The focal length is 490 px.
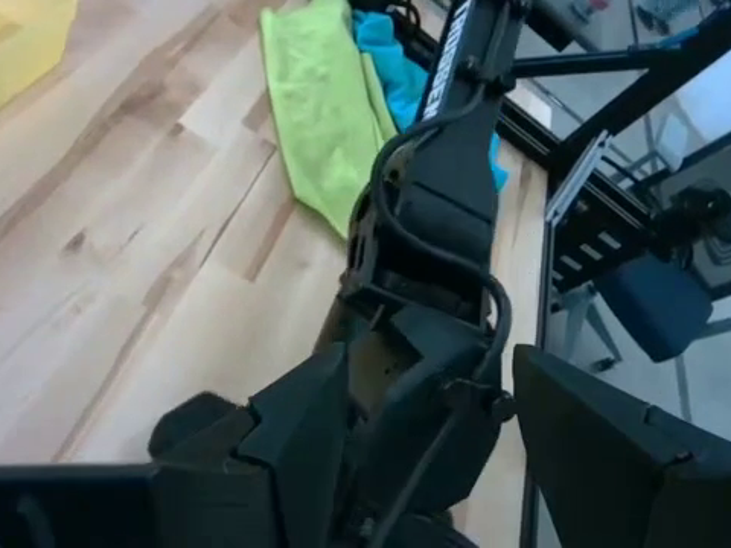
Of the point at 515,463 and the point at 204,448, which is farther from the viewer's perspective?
the point at 515,463

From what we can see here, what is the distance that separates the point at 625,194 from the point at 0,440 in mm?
872

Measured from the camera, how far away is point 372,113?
580 millimetres

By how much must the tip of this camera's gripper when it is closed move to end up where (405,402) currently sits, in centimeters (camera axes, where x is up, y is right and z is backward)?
(-2.9, 0.1, -7.9)

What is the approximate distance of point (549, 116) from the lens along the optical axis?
83.7 cm

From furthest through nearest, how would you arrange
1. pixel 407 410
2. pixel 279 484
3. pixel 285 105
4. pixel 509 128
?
pixel 509 128 > pixel 285 105 > pixel 407 410 > pixel 279 484

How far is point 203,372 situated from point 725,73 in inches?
175.46

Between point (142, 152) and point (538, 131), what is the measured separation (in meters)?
0.590

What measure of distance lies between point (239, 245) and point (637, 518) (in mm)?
406

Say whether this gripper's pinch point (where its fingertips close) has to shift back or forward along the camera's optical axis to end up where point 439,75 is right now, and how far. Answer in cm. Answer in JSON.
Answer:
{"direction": "forward", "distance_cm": 18.5}

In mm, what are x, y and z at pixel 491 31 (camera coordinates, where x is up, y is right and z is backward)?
(150, 78, -301)

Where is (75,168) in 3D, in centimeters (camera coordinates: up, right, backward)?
(8.3, -22.7, -39.4)

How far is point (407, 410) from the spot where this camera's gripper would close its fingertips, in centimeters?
8.5

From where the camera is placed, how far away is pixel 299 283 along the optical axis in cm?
44.8

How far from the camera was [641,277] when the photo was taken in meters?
1.448

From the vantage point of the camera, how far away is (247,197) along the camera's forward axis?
46.3 cm

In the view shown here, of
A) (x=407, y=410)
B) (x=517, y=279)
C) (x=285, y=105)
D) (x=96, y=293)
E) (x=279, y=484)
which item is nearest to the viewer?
(x=279, y=484)

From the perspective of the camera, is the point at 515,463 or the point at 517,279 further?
the point at 517,279

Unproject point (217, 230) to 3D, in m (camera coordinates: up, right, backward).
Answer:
(0.037, -0.128, -0.432)

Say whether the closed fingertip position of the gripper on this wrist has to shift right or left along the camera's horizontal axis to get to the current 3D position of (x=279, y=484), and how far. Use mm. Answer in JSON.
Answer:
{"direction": "left", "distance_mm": 25}

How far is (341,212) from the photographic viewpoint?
500mm

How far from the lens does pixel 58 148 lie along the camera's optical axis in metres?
0.394

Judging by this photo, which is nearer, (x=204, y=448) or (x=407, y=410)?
(x=204, y=448)

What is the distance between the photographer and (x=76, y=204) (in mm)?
382

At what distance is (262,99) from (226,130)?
0.066 meters

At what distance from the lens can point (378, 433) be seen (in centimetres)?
18.3

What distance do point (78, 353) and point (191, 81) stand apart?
0.288m
